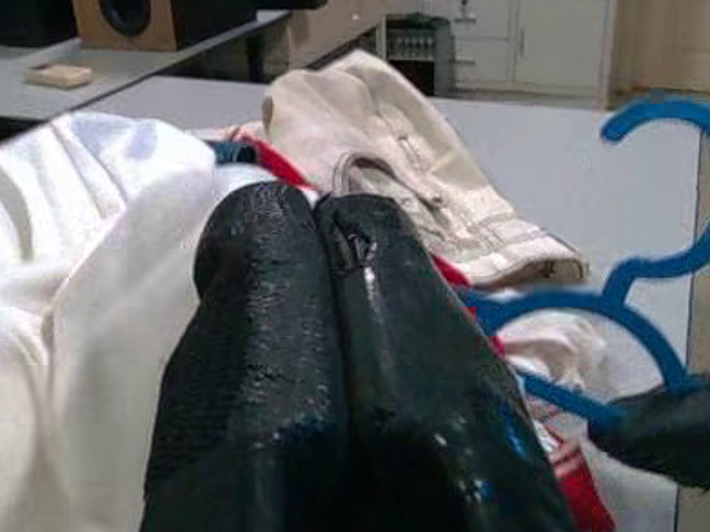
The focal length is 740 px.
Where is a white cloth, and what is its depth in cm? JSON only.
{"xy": [382, 126], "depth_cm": 63.3}
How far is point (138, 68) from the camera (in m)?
1.104
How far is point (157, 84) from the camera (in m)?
1.019
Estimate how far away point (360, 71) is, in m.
0.659
